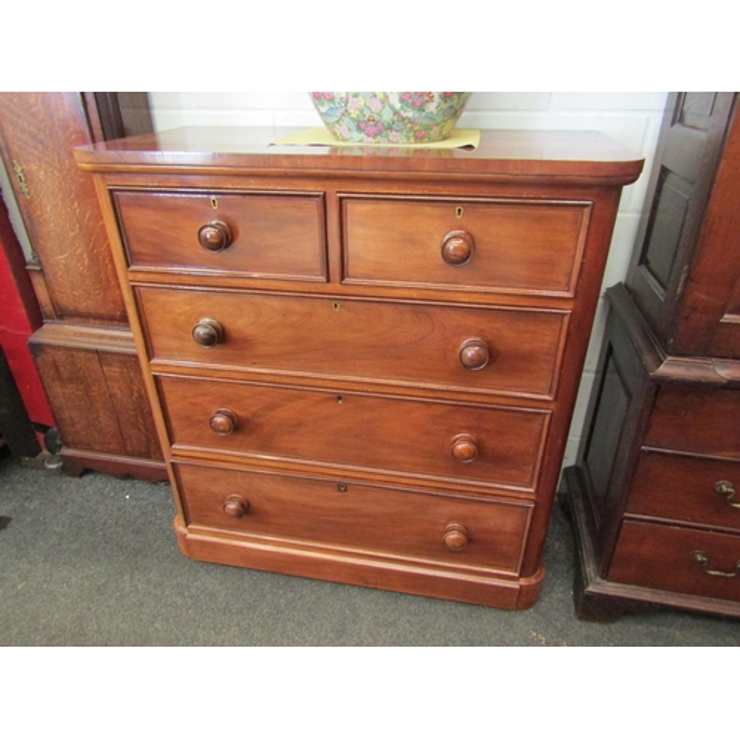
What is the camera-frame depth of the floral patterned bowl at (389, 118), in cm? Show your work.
Edge pixels: (309, 97), (469, 97)
Actual size across the view ≈ 28.7 cm
Size in the image = 469 − 309 = 160 px
Focal length ≈ 520 px
Distance from the camera = focal length × actual size / size in the image = 520 × 28.7 / 160 = 93.3 cm
